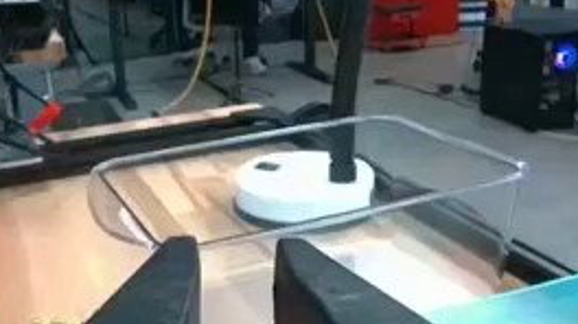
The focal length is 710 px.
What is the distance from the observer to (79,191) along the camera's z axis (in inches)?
27.53

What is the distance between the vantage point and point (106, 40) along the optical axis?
15.397ft

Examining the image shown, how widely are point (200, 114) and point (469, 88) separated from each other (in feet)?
12.613

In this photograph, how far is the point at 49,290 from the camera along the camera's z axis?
507 mm

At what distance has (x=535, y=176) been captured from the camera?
3200 mm

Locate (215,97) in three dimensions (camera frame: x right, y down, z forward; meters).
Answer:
(-0.445, -0.384, 4.212)

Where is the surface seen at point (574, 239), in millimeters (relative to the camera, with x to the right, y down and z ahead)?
(967, 266, 2622)

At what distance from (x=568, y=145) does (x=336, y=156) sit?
319.6cm

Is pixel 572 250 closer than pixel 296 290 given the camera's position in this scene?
No

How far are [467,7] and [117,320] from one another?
6.059 metres

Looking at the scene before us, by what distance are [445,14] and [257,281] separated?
536.5cm

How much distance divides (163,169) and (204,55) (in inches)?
160.89

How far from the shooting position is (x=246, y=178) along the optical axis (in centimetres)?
64.0

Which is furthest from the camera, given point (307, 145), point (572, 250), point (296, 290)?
point (572, 250)

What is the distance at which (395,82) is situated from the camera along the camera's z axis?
4.752m

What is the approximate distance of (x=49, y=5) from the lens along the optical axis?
59.5cm

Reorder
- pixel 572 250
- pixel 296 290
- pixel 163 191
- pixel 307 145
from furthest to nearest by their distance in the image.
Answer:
pixel 572 250 → pixel 307 145 → pixel 163 191 → pixel 296 290

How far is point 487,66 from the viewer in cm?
403.9

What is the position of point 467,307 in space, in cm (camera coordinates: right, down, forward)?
(8.4, 7.0, 36.1)

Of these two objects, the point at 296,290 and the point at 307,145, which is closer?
the point at 296,290

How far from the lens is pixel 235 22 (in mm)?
4650

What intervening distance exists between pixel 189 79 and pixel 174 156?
12.976 feet
